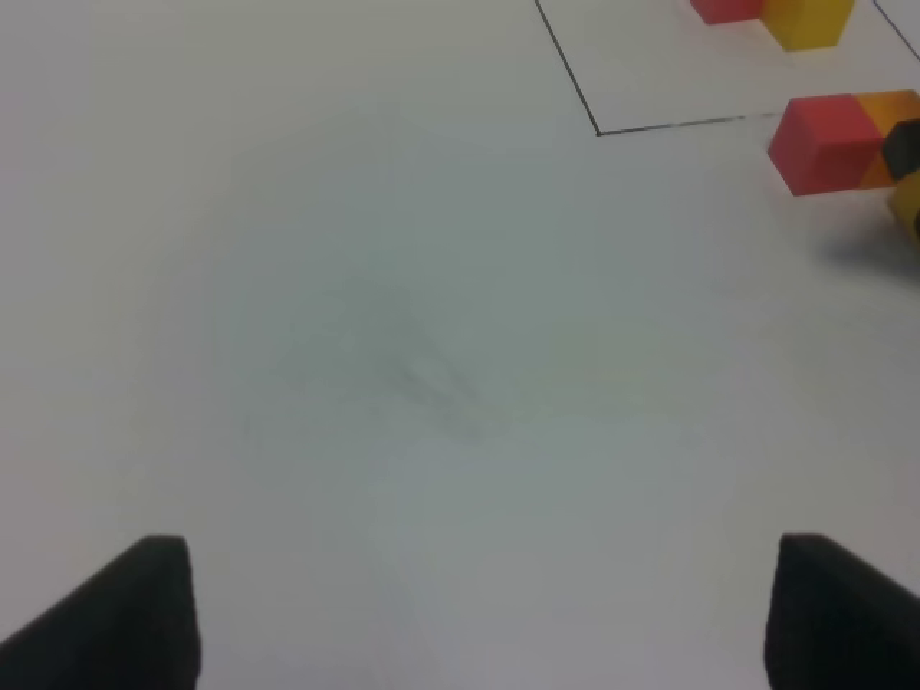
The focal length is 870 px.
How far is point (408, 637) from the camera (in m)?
0.266
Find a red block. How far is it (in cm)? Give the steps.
Location: (822, 141)
Endpoints: (820, 96), (832, 190)
Apparent size = sqrt((832 - 820)^2 + (190 - 96)^2) = 95 px
Actual size: about 4.3 cm
Depth = focal length * actual size / apparent size = 870 * 4.3 / 95 = 39.4 cm
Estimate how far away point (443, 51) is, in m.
0.449
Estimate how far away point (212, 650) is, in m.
0.262
